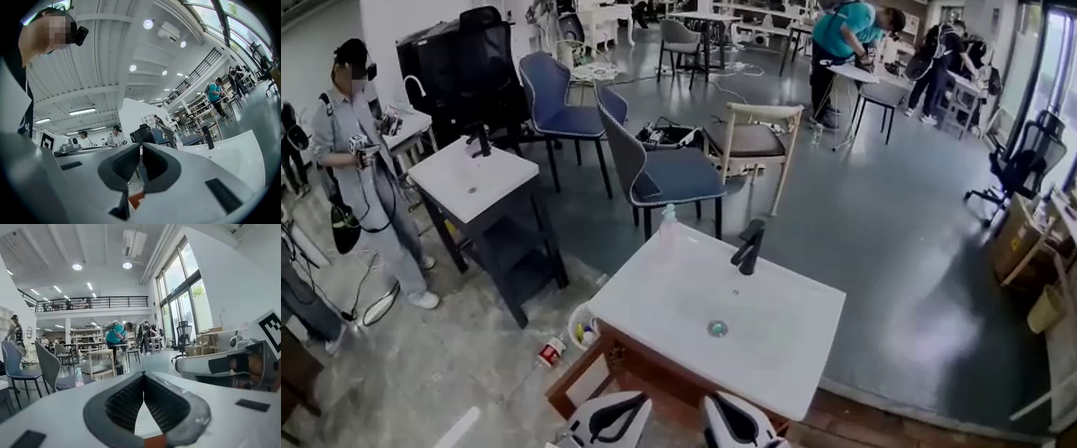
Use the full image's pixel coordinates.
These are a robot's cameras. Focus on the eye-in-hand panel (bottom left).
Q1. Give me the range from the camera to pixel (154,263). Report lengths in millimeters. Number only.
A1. 4465

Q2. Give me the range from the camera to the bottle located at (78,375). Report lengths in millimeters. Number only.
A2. 489

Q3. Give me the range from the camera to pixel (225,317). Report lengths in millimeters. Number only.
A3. 1923

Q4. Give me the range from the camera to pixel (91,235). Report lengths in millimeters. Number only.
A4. 3249

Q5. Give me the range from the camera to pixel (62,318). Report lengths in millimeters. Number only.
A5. 5053

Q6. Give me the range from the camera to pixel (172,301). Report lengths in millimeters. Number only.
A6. 4514

